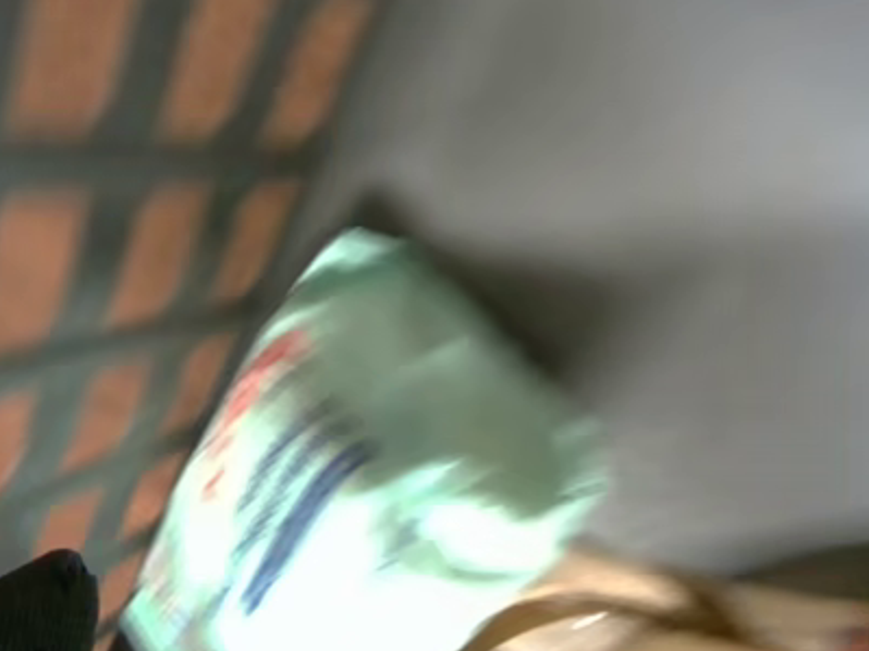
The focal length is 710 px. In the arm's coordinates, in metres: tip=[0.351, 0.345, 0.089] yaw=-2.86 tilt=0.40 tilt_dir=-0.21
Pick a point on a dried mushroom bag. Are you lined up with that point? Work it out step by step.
Dried mushroom bag: at (388, 490)
Spot straight below the gripper: (568, 427)
Error right in the picture ≈ -0.025 m
Error up in the picture ≈ -0.003 m
Picture right, in the arm's axes = (cos(yaw), sin(yaw)) = (cos(-2.86), sin(-2.86)) = (-0.961, -0.278)
Picture up, in the arm's axes = (-sin(yaw), cos(yaw)) = (0.278, -0.961)
Move = error right × picture right + error up × picture up = -0.025 × (-0.961, -0.278) + (-0.003) × (0.278, -0.961) = (0.023, 0.010) m
Goal = tip + move = (0.351, 0.345) + (0.023, 0.010) = (0.374, 0.355) m
Distance to move = √(0.023² + 0.010²) = 0.025 m
Lined up (within 0.02 m)? 0.025 ≥ 0.02, so no
